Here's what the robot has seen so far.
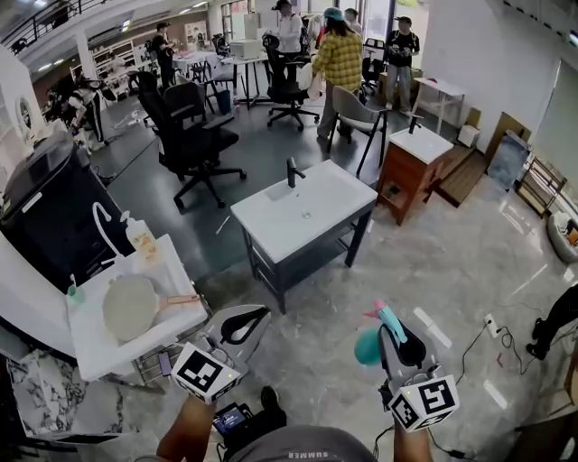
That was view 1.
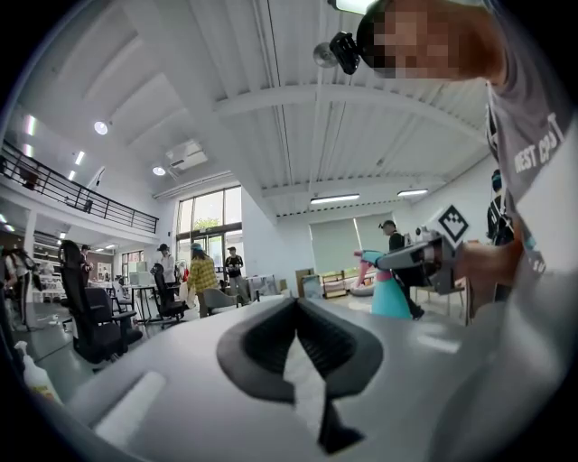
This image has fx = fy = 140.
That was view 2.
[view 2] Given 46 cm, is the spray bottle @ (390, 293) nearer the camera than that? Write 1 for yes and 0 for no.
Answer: 1
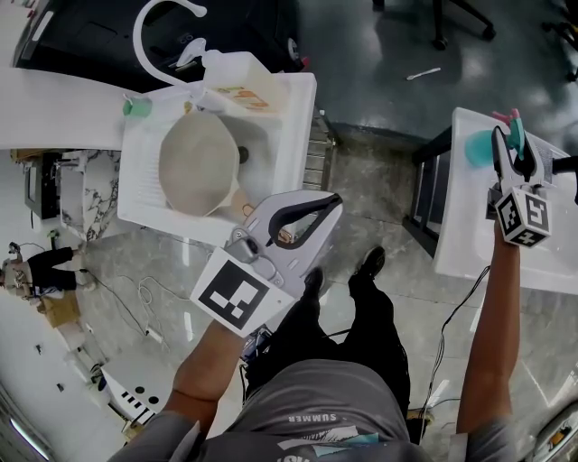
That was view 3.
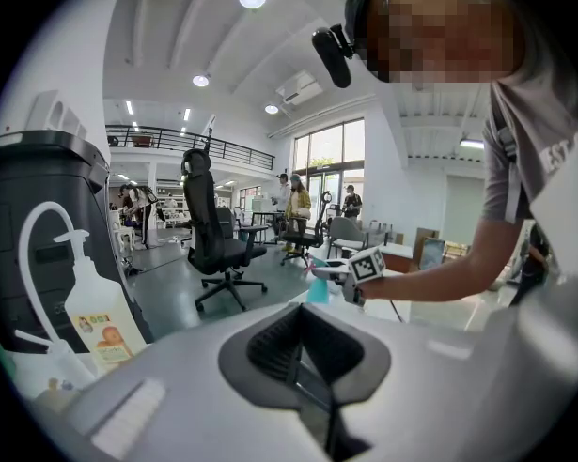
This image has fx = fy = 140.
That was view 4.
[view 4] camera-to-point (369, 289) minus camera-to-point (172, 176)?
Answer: -516 cm
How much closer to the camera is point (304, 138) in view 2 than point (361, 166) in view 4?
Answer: 251 cm
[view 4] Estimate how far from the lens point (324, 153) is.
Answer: 524 cm
